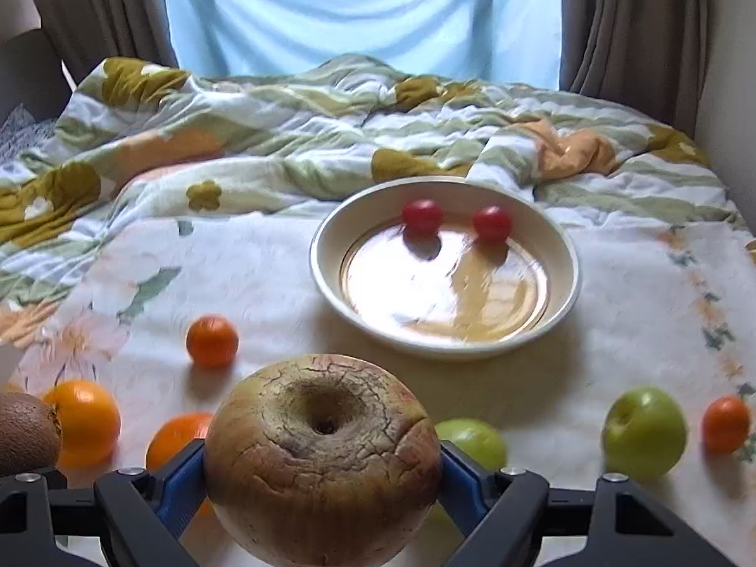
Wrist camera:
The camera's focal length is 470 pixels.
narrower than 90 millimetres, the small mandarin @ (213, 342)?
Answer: yes
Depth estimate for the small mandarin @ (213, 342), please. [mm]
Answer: around 308 millimetres
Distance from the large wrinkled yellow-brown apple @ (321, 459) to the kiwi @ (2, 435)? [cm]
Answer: around 13.4 centimetres
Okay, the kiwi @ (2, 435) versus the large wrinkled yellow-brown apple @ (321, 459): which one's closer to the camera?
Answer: the large wrinkled yellow-brown apple
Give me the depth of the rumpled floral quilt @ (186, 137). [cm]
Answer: around 89.3 centimetres
